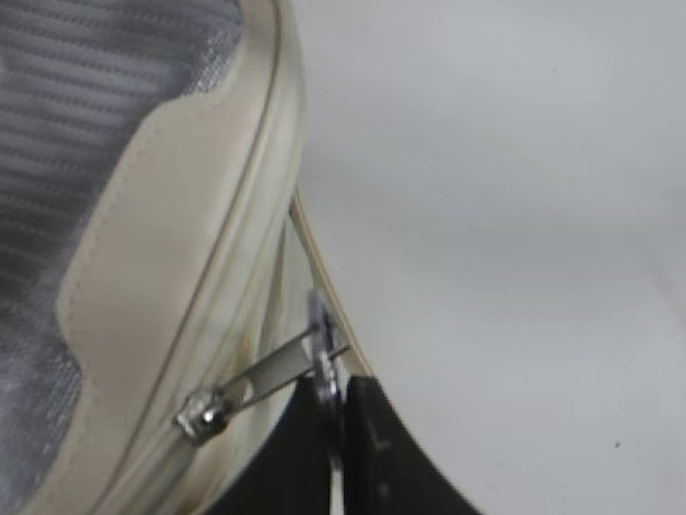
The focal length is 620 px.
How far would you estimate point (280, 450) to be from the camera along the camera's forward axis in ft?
0.290

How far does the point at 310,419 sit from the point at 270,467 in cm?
1.4

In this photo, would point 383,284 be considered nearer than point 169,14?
No

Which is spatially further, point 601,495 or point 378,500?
point 601,495

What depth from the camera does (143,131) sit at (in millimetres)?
153

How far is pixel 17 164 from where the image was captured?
0.151m

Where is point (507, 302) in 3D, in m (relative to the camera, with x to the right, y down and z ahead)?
(0.074, 0.020, 0.285)

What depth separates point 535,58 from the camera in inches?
13.20

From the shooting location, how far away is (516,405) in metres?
0.269

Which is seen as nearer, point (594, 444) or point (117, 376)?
point (117, 376)

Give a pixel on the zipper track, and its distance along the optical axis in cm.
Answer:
[221,297], 14.3 cm

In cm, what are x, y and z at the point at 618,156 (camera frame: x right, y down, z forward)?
(13.6, -5.0, 31.5)

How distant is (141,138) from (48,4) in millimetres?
52

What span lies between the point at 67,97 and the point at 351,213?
16.1 centimetres

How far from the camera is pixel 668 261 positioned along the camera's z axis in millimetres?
296

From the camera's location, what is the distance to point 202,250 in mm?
143

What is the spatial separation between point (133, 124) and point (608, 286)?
22.4 centimetres

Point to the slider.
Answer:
[198,419]

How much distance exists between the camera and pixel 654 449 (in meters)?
0.264
